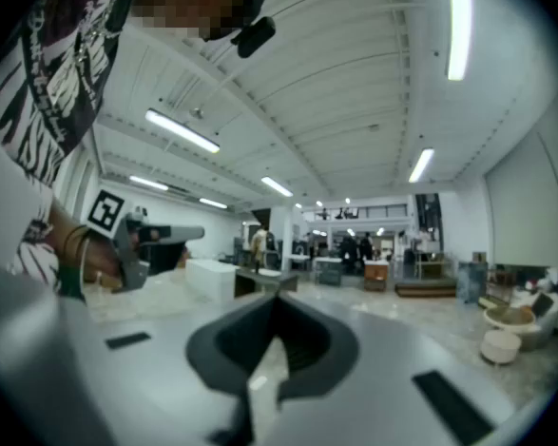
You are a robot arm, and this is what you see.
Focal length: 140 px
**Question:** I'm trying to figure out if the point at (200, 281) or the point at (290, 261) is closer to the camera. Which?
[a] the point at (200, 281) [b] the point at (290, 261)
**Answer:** a

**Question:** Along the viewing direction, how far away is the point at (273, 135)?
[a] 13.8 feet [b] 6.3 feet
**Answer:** b

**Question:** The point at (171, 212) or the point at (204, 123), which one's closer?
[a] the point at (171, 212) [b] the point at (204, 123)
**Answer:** b

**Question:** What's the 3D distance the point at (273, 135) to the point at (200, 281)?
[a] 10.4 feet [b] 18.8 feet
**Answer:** a

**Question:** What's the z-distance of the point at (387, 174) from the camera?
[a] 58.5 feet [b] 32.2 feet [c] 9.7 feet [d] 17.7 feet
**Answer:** c

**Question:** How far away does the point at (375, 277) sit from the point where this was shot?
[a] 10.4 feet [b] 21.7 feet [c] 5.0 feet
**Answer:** a

